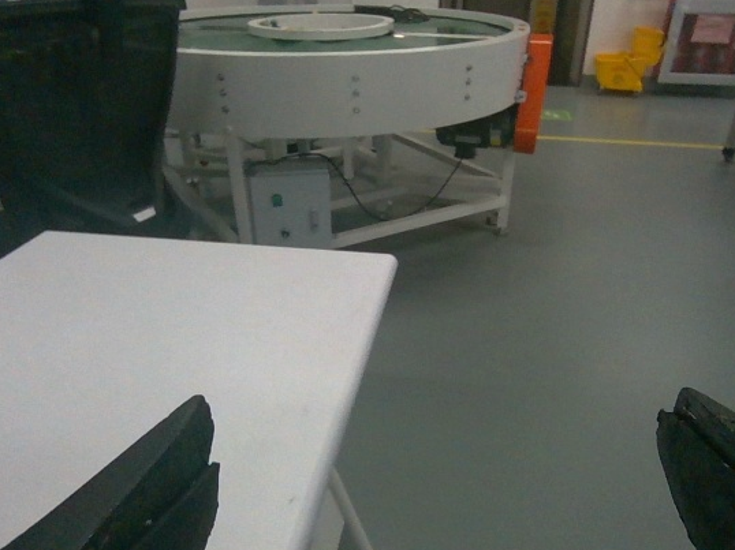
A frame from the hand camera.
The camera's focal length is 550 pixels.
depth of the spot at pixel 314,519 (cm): 38.4
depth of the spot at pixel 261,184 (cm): 176.7
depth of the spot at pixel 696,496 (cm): 9.0
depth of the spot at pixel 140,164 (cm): 133.5
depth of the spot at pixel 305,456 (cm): 41.6
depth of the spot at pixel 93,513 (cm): 7.2
